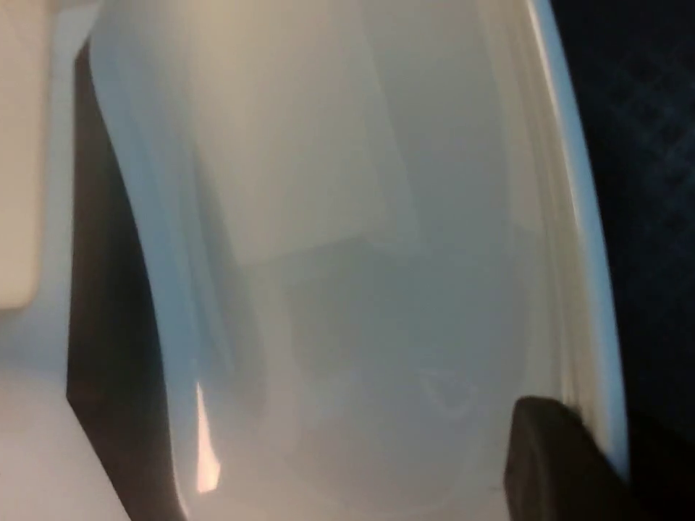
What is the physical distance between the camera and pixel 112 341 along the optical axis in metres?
0.321

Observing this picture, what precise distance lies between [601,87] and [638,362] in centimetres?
9.3

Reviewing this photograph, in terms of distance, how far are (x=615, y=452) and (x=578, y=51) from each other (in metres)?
0.176

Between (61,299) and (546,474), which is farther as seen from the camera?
(61,299)

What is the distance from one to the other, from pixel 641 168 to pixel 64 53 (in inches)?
12.09

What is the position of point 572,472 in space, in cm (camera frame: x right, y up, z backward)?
(2.9, -2.7, -8.6)

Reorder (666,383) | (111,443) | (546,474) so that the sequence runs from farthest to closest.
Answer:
(111,443), (666,383), (546,474)

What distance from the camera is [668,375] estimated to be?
21.0cm

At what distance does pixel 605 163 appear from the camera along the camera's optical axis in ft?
0.737

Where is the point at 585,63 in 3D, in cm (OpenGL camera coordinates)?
(8.2, 6.8, -23.0)

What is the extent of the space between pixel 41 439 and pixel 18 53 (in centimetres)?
21.3

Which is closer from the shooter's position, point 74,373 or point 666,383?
point 666,383

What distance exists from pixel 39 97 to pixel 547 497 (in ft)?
1.205

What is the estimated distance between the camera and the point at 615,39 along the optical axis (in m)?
0.226

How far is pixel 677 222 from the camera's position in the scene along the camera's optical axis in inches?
8.35

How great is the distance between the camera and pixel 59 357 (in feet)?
1.191

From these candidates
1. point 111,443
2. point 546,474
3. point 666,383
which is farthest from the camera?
point 111,443

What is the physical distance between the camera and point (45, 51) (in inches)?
14.42

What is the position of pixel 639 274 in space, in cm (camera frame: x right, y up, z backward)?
(9.5, -0.5, -21.6)

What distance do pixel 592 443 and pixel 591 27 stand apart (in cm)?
17.9

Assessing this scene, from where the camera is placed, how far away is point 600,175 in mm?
225

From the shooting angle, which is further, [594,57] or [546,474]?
[594,57]

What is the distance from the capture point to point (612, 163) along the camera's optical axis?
0.223m
